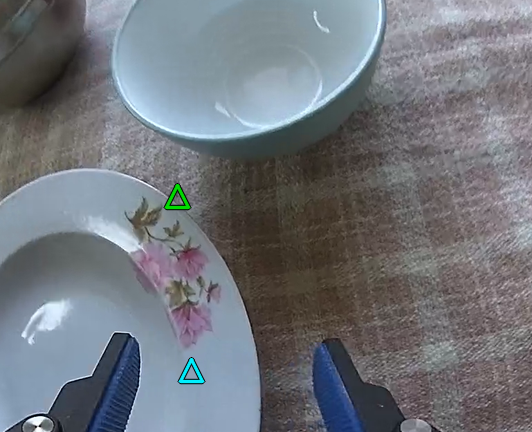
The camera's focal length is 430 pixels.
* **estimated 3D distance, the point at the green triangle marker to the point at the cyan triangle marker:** 0.088 meters.
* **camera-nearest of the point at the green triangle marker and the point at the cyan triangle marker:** The point at the cyan triangle marker.
